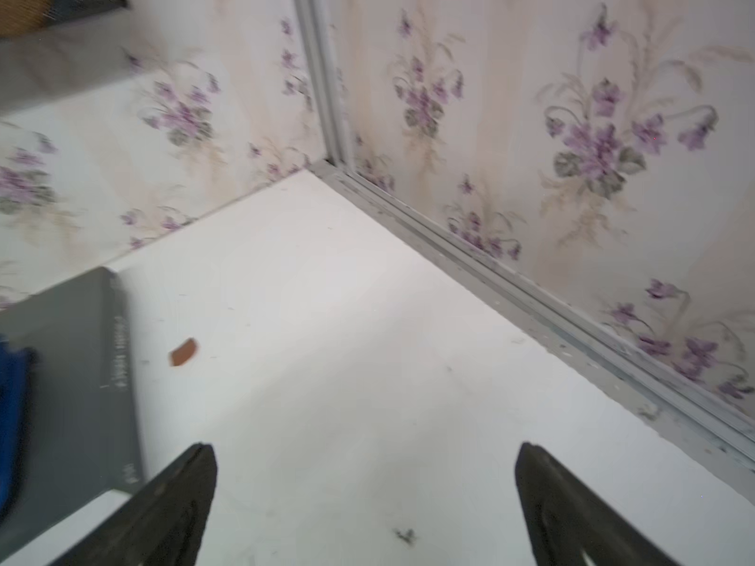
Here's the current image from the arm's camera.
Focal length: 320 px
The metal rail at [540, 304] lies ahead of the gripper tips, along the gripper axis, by 8.9 in.
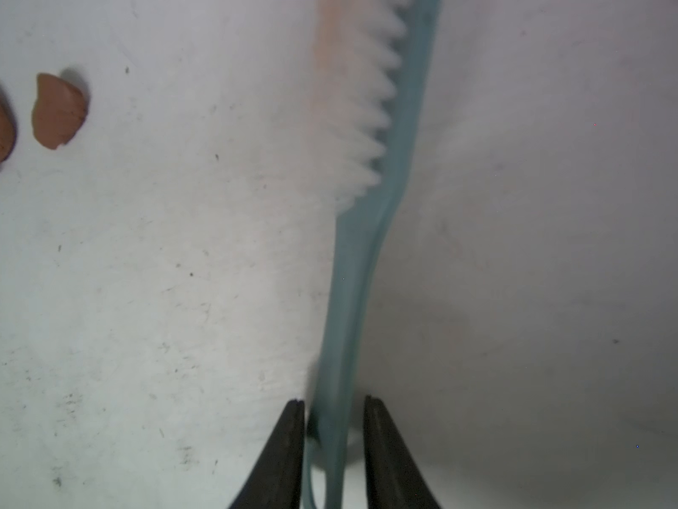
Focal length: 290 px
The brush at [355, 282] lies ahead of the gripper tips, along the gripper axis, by 0.6 in.
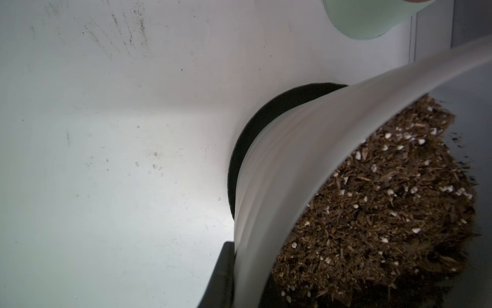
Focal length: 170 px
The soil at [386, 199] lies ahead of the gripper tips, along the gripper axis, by 2.0 in.
